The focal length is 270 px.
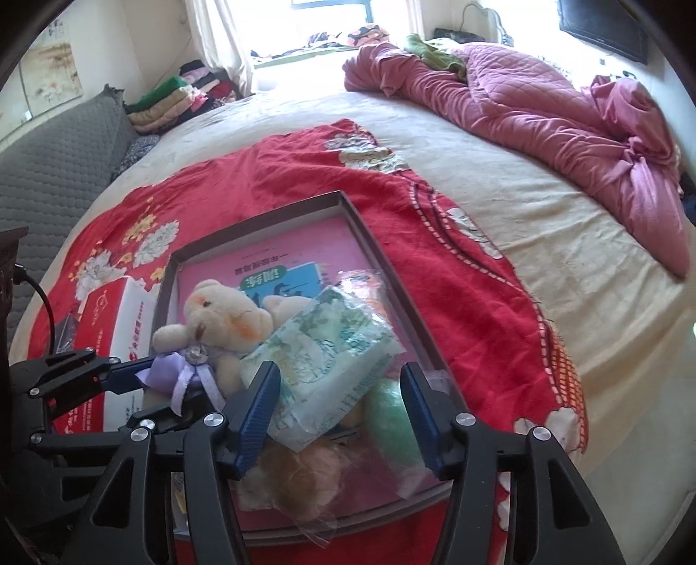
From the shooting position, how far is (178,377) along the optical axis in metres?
0.114

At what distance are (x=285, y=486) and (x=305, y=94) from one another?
1326 mm

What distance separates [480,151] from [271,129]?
552 mm

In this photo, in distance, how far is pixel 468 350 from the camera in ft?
0.627

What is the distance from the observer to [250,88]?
1750mm

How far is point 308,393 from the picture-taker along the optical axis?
0.113 meters

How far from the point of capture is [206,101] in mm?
1315

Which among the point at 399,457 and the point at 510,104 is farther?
the point at 510,104

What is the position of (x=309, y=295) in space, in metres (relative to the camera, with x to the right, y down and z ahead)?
(-0.031, -0.002, 0.245)

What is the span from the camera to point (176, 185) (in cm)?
48.3

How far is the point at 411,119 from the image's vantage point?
54.4 centimetres

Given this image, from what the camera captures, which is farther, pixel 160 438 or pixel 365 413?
pixel 365 413

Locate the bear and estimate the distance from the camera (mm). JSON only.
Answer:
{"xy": [222, 317], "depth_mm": 142}

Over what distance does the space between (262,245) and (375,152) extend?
271 millimetres

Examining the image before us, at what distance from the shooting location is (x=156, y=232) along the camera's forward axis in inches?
15.64

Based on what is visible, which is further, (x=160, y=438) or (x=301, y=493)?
(x=301, y=493)

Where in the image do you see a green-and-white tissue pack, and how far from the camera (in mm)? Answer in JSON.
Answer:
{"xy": [326, 370], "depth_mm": 118}

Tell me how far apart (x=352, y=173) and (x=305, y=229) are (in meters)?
0.111

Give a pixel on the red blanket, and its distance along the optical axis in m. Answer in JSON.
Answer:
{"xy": [457, 283], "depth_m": 0.221}

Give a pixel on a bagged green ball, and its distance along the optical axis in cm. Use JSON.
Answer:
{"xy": [386, 417], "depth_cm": 13.2}

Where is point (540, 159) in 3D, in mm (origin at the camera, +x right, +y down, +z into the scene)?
(378, -264, 357)
